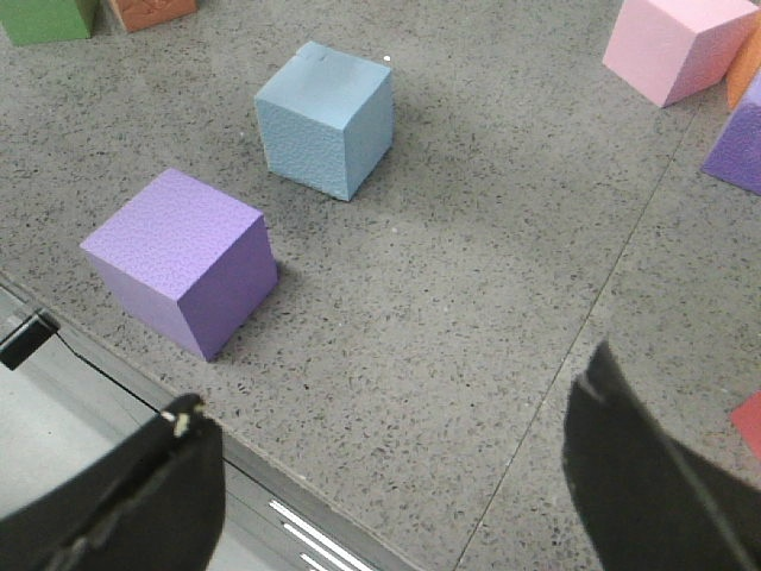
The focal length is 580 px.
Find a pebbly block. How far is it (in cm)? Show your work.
Position in the image: (325, 112)
Edges: (297, 182), (350, 54)
Size in the image = sqrt((350 - 297)**2 + (182 - 54)**2) = 139 px
True size ~ 8.3 cm
Distance from the camera = focal length * true size / size in the image = 580 * 8.3 / 139 = 34.6 cm
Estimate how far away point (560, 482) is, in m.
0.268
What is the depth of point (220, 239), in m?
0.274
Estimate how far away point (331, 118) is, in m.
0.323
